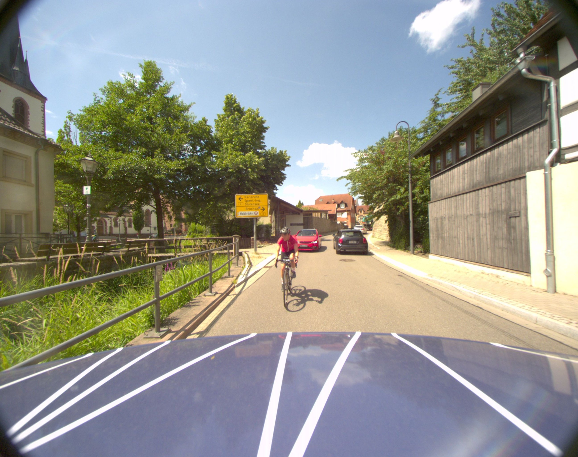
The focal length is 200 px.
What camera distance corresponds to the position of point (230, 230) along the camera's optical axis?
842 inches

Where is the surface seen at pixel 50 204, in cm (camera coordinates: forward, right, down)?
(1177, -1392, -152)

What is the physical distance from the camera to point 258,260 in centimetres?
973

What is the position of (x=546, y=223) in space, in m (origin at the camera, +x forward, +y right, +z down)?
(4.13, 5.22, -0.16)

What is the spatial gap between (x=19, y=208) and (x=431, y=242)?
2004 centimetres

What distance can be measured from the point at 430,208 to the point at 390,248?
5.80 metres

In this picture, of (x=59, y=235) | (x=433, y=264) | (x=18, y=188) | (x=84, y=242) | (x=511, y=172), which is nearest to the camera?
(x=511, y=172)

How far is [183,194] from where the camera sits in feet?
64.4

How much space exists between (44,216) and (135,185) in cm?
520

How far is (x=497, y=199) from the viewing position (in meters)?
5.39

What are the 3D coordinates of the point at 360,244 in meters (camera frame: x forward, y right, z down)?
(10.34, 3.59, 0.70)

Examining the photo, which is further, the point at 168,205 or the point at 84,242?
the point at 168,205

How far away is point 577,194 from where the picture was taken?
12.2 feet

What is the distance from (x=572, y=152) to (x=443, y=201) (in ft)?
13.4

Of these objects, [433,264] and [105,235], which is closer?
[433,264]

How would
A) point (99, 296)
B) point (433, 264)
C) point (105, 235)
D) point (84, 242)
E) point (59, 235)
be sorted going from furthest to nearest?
point (105, 235) > point (59, 235) > point (433, 264) > point (84, 242) > point (99, 296)

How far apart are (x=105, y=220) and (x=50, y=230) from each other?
51691 millimetres

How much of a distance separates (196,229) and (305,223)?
1516cm

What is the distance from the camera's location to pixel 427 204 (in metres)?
10.7

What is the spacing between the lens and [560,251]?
3985 millimetres

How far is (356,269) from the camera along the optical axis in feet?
27.2

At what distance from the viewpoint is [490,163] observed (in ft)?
18.7

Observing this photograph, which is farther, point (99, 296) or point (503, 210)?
point (503, 210)
